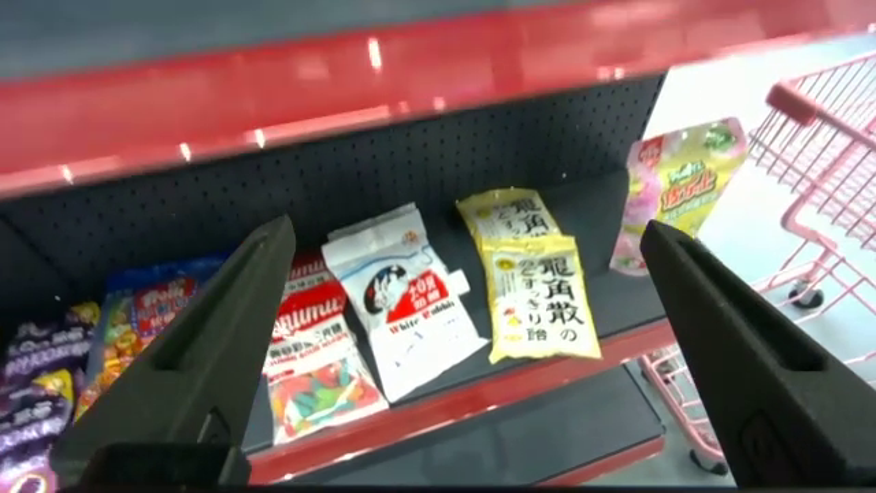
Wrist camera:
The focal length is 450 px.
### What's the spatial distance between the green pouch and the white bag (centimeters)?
Approx. 36.6 centimetres.

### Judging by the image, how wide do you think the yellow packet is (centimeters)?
Approx. 12.1 centimetres.

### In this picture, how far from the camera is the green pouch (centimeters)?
Approx. 53.6 centimetres.

